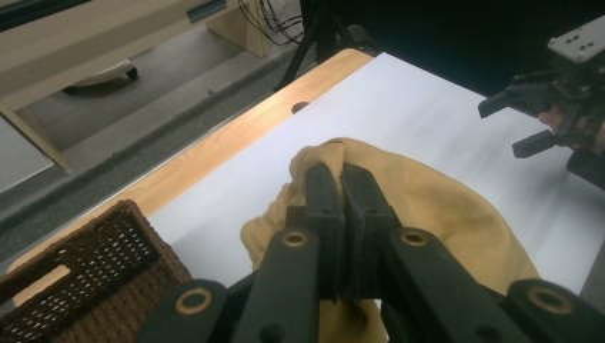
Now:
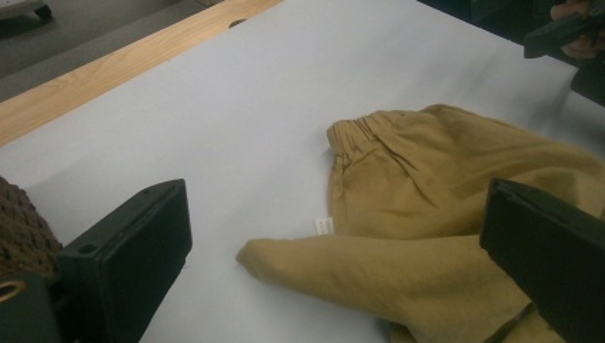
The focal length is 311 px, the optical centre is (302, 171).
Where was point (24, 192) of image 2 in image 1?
[170, 246]
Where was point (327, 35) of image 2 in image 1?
[369, 116]
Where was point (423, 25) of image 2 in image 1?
[448, 102]
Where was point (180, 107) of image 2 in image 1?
[263, 183]
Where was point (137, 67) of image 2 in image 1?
[228, 148]
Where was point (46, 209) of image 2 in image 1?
[184, 258]
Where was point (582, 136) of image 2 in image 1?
[584, 203]
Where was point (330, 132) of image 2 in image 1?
hidden
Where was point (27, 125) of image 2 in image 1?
[162, 195]
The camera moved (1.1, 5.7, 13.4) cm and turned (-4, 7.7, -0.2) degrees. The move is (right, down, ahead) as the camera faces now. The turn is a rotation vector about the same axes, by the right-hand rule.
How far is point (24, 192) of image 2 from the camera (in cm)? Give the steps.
Match in image 1: (170, 246)
Lens distortion: small
Without the rotation = (170, 246) rotated by (4, -7.7, 0.2) degrees = (120, 227)
Disparity in x = 120 − 24 = 96 px
Pixels from centre = 120 − 302 = -182 px
Depth = (focal length × move right − pixels from centre × move ahead) ÷ disparity = (311 × 1.1 − (-182) × 13.4) ÷ 96 = (342.1 − (-2438.8)) ÷ 96 = 2780.9 ÷ 96 = 29.0 cm
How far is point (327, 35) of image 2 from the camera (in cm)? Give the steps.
Match in image 1: (369, 116)
Lens distortion: small
Without the rotation = (369, 116) rotated by (4, -7.7, 0.2) degrees = (327, 95)
Disparity in y = 95 − 35 = 60 px
Pixels from centre = 95 − 171 = -76 px
Depth = (focal length × move down − pixels from centre × move ahead) ÷ disparity = (311 × 5.7 − (-76) × 13.4) ÷ 60 = (1772.7 − (-1018.4)) ÷ 60 = 2791.1 ÷ 60 = 46.5 cm
